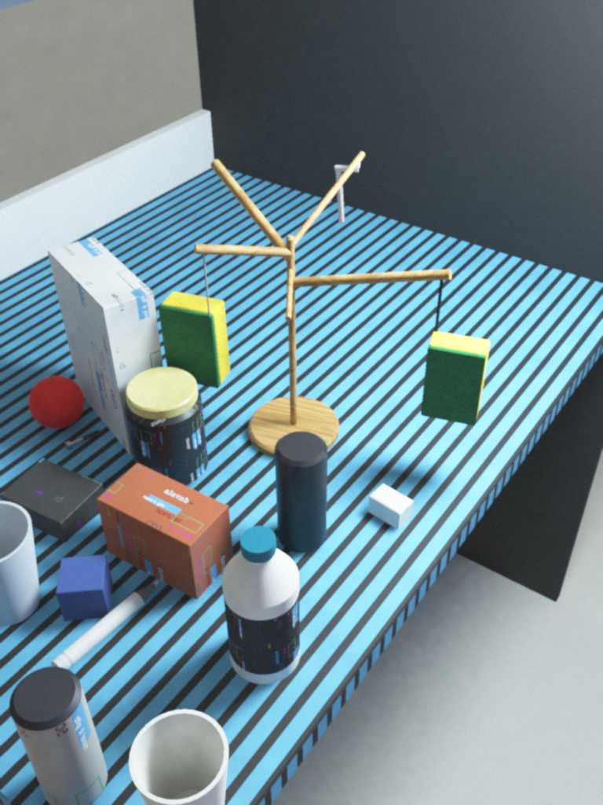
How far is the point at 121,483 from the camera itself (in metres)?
0.87

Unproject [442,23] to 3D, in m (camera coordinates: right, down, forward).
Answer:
(0.210, -0.563, 1.258)

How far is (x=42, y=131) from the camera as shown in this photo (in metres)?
3.80

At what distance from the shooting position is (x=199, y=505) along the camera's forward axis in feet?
2.79

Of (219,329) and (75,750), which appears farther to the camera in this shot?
(219,329)

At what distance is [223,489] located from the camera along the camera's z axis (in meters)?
0.98

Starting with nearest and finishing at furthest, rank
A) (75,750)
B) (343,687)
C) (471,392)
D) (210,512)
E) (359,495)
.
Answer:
(75,750)
(343,687)
(210,512)
(471,392)
(359,495)

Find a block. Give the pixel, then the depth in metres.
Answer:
[84,587], 0.819 metres

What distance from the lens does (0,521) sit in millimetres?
839

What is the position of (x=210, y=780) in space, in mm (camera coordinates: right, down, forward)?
(-74, 307, 688)

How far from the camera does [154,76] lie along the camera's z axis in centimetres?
436.4

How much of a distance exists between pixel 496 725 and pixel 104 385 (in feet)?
3.34

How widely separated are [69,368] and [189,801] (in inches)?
27.62

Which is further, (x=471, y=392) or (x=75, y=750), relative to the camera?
(x=471, y=392)

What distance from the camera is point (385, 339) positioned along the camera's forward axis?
121.5 cm

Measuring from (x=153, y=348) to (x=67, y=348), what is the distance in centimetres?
29.4

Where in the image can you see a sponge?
(195,337)

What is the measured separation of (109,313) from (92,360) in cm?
12.6

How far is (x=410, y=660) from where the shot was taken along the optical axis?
1667 millimetres
